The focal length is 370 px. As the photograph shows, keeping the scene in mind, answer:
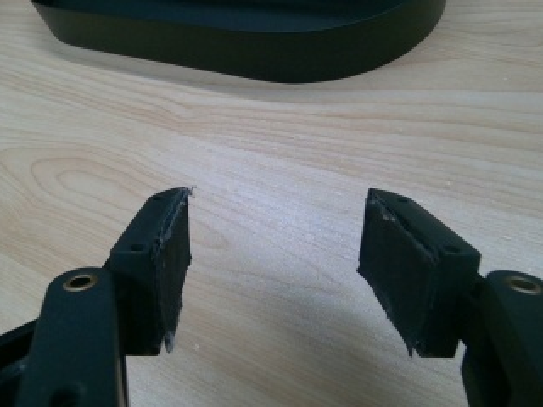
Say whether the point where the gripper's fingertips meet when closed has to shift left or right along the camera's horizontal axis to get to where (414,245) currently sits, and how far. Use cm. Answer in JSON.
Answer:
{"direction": "right", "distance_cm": 2.9}

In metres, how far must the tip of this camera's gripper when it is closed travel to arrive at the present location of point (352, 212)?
0.049

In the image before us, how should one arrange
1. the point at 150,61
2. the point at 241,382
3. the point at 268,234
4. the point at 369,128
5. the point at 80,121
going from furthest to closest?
the point at 150,61
the point at 80,121
the point at 369,128
the point at 268,234
the point at 241,382

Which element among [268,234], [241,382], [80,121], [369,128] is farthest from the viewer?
[80,121]

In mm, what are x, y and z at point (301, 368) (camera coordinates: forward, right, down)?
(122, 10, 54)

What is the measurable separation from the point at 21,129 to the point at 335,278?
0.200 metres

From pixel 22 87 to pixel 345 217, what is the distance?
22.7cm

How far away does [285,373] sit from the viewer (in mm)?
121

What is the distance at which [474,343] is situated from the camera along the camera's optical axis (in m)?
0.071

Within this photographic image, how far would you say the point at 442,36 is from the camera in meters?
0.199

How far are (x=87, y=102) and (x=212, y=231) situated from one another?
0.127 metres

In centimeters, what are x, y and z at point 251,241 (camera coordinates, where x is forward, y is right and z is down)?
(14.9, -0.8, 1.5)

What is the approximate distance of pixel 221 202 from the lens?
0.528 ft

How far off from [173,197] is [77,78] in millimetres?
183

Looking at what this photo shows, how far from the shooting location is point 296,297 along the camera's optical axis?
0.134 metres

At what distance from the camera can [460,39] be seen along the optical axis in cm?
19.5

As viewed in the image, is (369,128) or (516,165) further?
(369,128)

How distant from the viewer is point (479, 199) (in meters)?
0.146

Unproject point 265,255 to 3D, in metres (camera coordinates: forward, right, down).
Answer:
(0.145, -0.003, 0.020)

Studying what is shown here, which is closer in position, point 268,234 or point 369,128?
point 268,234

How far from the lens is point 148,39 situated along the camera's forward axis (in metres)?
0.209

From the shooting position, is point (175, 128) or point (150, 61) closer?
point (175, 128)

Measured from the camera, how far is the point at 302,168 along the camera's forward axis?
0.165 metres

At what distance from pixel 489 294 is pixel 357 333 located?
6.4 centimetres

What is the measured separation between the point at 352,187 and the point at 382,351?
65 mm

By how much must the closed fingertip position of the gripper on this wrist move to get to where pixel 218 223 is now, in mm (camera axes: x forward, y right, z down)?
(43, -24, 2)

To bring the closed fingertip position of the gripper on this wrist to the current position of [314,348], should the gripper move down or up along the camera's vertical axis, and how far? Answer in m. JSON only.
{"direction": "down", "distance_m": 0.042}
